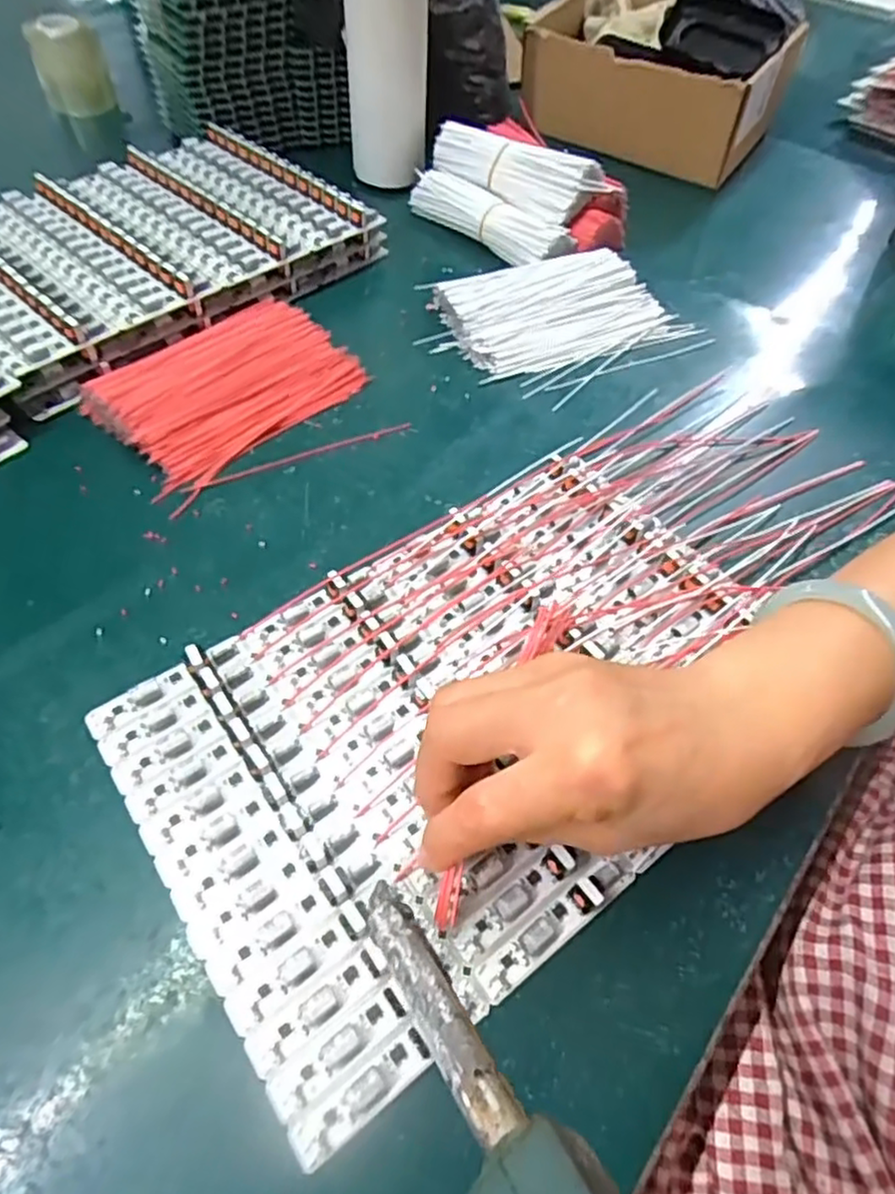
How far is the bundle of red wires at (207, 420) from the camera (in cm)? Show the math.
Opposite edges: (133, 447), (318, 323)
Real size ≈ 13.9 cm
Size in the image = √((318 − 133)² + (447 − 323)²) = 223 px
Focal length ≈ 670 px
Distance from the camera = focal length × real size ÷ size in the image = 670 × 13.9 ÷ 223 = 41.8 cm
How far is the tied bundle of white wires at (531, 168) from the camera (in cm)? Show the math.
Opposite edges: (435, 142), (608, 190)
Real size ≈ 14.5 cm
Size in the image = √((608 − 435)² + (190 − 142)²) = 180 px
Distance from the camera = focal length × real size ÷ size in the image = 670 × 14.5 ÷ 180 = 54.0 cm
